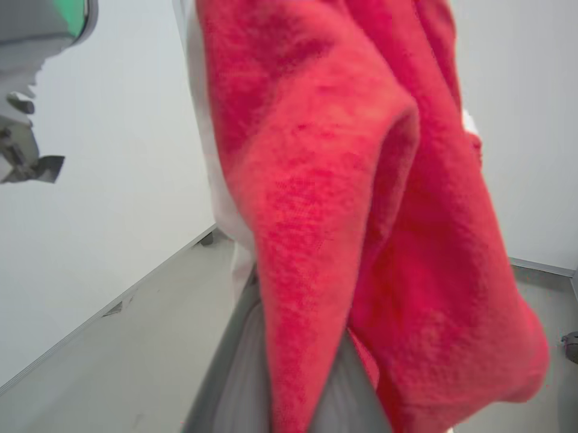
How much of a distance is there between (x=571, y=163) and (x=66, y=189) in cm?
95.8

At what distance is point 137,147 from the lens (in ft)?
2.133

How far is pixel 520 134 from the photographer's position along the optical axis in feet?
1.867

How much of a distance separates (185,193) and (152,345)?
38.4 centimetres

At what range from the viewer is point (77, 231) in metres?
0.577

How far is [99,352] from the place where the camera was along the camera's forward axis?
2.017 ft

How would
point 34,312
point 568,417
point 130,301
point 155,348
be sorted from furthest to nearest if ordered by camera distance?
point 130,301, point 155,348, point 34,312, point 568,417

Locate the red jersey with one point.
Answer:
(325, 198)

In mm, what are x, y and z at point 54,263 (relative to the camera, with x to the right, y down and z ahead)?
(-460, 93, 551)

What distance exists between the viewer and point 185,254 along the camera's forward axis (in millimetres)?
932

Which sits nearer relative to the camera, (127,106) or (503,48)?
(503,48)

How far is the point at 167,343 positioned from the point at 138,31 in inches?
26.79

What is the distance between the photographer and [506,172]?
24.07 inches

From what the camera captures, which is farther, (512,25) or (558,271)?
(558,271)

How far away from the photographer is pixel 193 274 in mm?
848

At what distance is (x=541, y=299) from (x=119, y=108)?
1012 mm

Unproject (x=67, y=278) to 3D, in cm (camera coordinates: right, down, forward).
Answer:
(-45.3, 12.8, 57.6)

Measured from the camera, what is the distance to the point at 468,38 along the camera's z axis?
0.535 metres
